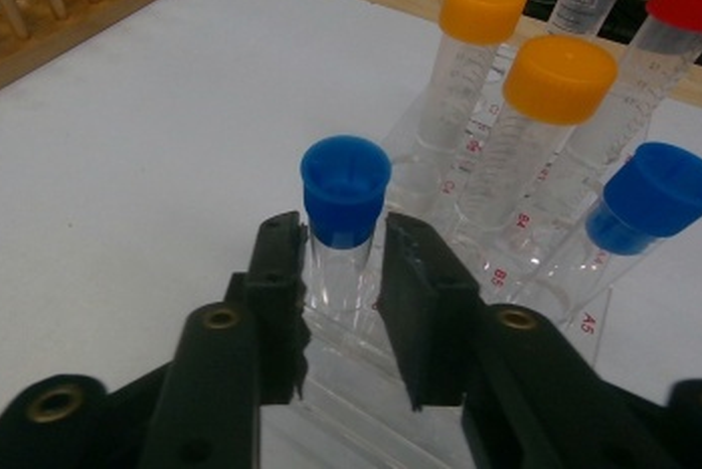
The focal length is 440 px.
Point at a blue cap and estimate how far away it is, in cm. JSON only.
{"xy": [344, 168], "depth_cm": 7.1}
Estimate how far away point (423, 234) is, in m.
0.088
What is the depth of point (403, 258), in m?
0.083
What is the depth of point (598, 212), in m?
0.091
